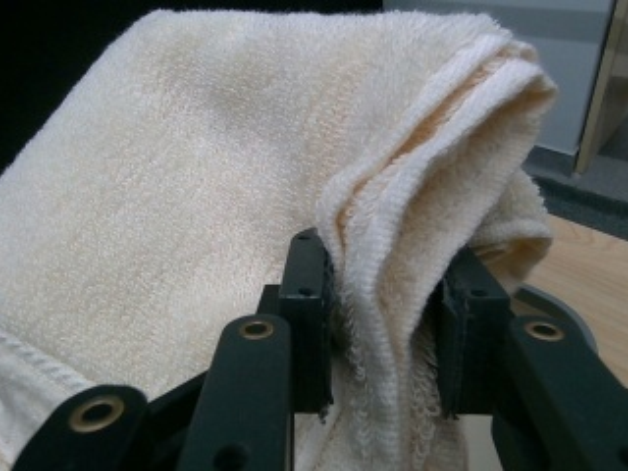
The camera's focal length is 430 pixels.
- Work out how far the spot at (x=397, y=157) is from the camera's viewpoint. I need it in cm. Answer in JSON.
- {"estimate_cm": 7.8}
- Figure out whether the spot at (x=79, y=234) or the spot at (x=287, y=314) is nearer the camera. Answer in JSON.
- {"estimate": "spot at (x=287, y=314)"}
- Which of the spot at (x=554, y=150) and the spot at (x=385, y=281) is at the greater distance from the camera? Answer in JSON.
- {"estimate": "spot at (x=554, y=150)"}
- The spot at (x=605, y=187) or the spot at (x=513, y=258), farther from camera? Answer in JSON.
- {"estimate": "spot at (x=605, y=187)"}
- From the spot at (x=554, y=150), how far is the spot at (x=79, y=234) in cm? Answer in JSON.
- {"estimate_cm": 146.0}
